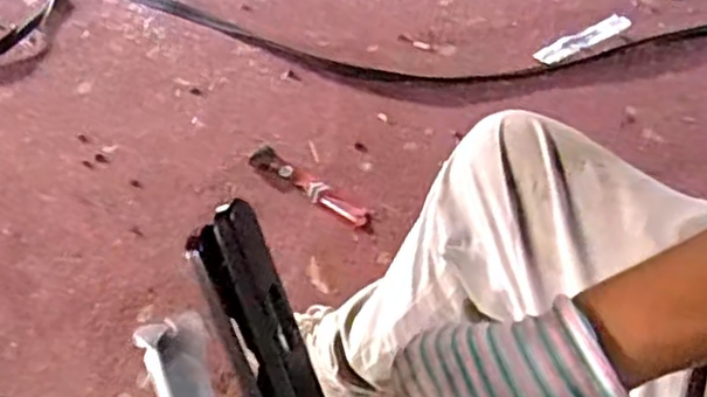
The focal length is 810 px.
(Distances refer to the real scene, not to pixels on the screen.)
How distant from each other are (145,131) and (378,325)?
0.743 metres

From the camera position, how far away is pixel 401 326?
87.4 centimetres

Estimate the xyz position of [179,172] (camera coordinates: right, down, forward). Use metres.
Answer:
(-0.311, -0.048, 1.435)

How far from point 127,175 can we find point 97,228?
0.127 meters

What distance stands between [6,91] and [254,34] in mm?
499

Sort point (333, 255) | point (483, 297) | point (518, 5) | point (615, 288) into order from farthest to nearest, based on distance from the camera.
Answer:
point (518, 5) > point (333, 255) > point (483, 297) > point (615, 288)

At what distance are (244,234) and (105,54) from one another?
1.380 m

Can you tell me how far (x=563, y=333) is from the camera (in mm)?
392

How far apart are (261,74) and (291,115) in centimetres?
12.7

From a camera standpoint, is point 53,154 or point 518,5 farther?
point 518,5

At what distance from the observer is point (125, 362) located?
1.198 metres

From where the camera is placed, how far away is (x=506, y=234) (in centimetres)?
64.5

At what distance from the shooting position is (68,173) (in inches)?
55.84

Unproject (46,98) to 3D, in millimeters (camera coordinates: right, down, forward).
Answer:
(-603, -196, 1565)

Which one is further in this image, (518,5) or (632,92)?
(518,5)

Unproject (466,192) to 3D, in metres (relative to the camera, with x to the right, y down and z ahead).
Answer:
(0.099, -0.006, 0.705)

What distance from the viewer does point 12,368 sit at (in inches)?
46.77

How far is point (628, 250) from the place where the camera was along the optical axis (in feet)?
1.889

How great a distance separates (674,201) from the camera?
603 mm

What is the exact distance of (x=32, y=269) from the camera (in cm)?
128.2

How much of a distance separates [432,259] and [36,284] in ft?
2.441

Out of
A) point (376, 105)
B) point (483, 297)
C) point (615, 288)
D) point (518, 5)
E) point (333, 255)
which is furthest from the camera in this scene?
point (518, 5)

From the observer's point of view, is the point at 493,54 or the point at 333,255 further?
the point at 493,54
